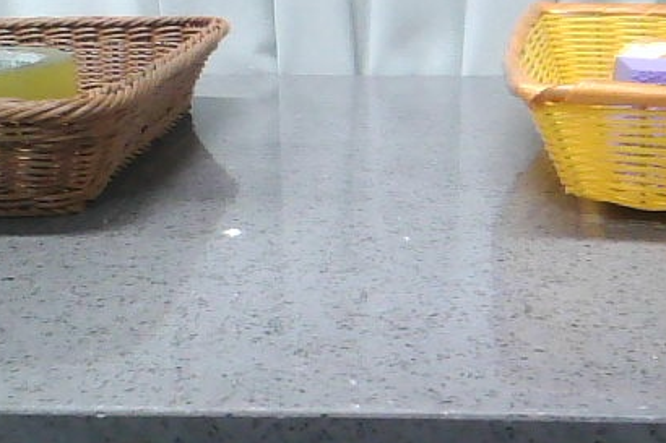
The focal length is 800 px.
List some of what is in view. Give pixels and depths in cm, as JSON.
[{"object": "purple foam block", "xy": [640, 72], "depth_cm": 38.7}]
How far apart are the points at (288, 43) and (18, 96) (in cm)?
41.9
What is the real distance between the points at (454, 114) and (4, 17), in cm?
48.3
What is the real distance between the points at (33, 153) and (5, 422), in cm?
17.3
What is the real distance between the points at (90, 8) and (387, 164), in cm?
35.0
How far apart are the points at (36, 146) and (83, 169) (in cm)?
2.8
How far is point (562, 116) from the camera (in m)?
0.357
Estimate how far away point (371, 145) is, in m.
0.883
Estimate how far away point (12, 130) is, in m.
0.365
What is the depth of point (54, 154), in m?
0.383
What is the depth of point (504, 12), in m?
0.804
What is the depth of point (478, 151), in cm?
85.7
